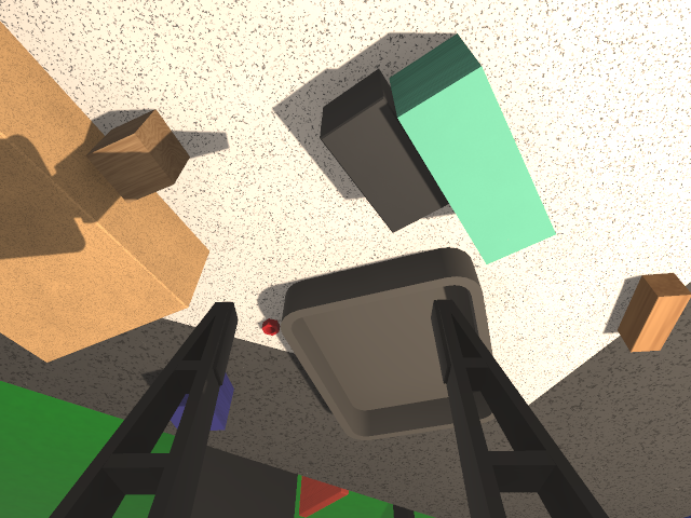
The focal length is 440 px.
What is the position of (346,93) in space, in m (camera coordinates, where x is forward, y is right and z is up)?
(0.238, 0.000, 0.090)

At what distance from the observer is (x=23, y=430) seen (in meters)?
2.082

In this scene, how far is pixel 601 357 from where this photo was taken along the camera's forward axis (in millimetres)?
400

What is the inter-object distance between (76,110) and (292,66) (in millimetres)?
125

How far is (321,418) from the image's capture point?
0.470 metres

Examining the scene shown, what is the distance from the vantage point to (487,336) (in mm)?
330

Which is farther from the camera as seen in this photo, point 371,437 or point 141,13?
point 371,437

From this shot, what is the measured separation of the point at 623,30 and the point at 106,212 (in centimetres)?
28.7

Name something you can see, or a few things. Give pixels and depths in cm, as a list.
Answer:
- nut (271, 327): 37.1 cm
- block (470, 149): 20.6 cm
- tray (383, 340): 37.7 cm
- box (379, 153): 22.0 cm

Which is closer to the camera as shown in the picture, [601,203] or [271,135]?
[271,135]

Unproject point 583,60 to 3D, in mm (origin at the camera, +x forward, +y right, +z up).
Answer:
(231, 126, 105)

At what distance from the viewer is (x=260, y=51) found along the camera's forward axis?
22.9 centimetres

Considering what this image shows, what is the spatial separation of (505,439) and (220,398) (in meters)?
0.323

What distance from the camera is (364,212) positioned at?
29.4 centimetres

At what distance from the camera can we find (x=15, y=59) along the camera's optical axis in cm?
22.0

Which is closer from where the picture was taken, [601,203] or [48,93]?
[48,93]

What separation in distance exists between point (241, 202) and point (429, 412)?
10.95 inches

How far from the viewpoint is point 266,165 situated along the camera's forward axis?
0.893 feet
